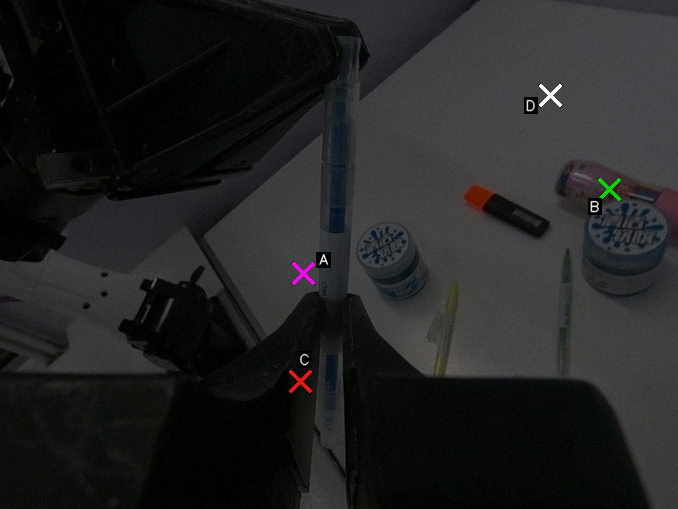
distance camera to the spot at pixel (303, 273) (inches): 22.4
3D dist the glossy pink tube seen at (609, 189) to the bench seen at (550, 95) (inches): 8.6
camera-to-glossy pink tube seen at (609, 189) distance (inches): 16.3
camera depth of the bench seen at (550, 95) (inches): 22.4
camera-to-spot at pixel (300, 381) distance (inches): 2.9
